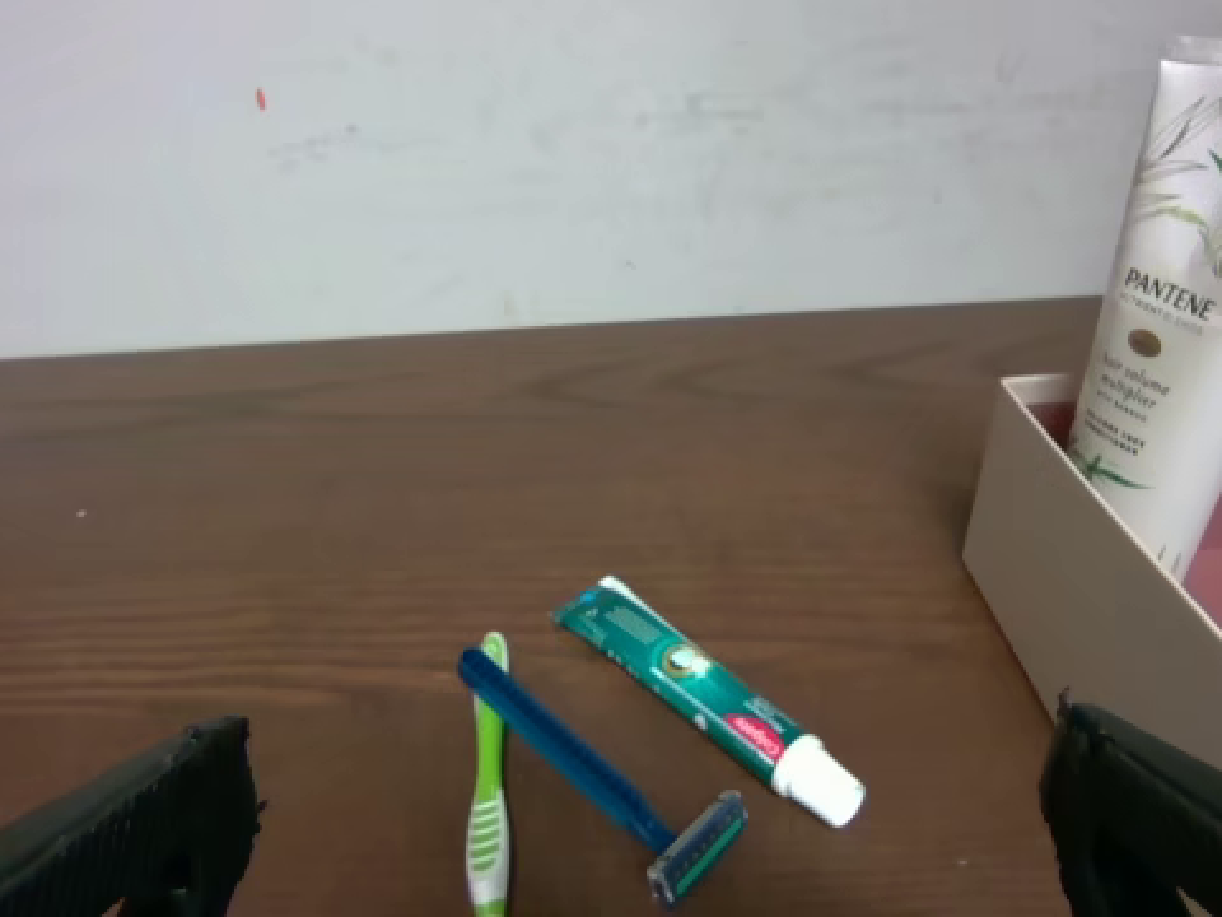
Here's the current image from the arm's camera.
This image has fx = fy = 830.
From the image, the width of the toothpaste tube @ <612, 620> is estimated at 2 cm.
